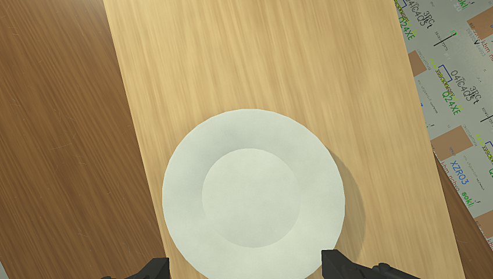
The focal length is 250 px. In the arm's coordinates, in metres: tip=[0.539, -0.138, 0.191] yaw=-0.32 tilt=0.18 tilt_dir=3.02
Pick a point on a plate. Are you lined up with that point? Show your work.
Plate: at (253, 197)
Going straight down, the gripper lands at: (264, 203)
Offset right in the picture ≈ -0.013 m
Offset up in the picture ≈ 0.006 m
Picture right, in the arm's axes = (cos(yaw), sin(yaw)) = (cos(-0.32), sin(-0.32)) = (0.949, -0.315)
Picture up, in the arm's axes = (-sin(yaw), cos(yaw)) = (0.315, 0.949)
Move = offset right * picture right + offset up * picture up = -0.013 * (0.949, -0.315) + 0.006 * (0.315, 0.949) = (-0.010, 0.010) m
Goal = tip + move = (0.539, -0.138) + (-0.010, 0.010) = (0.529, -0.128) m
Length of the move = sqrt((-0.010)^2 + 0.010^2) = 0.014 m
Lined up (within 0.02 m)? 0.014 < 0.02, so yes
